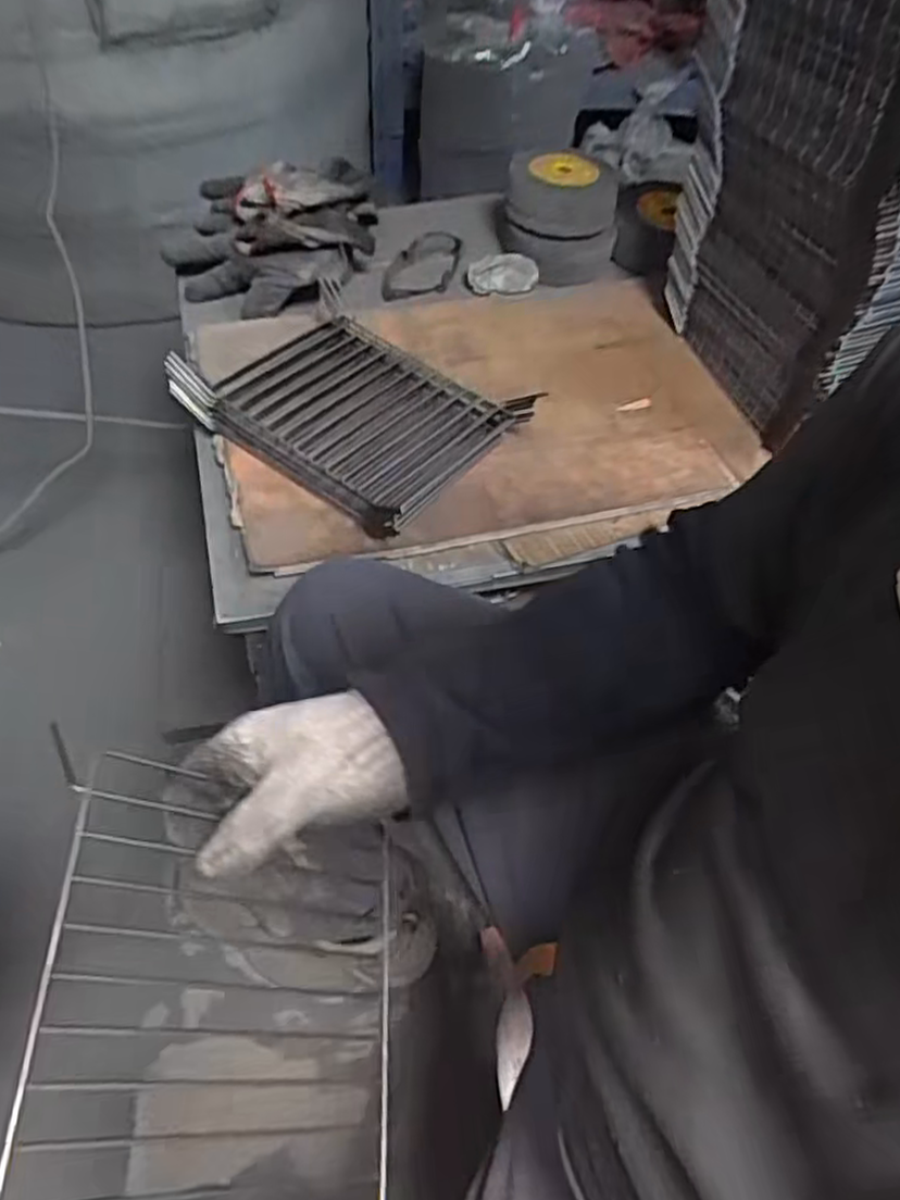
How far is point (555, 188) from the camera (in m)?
1.005
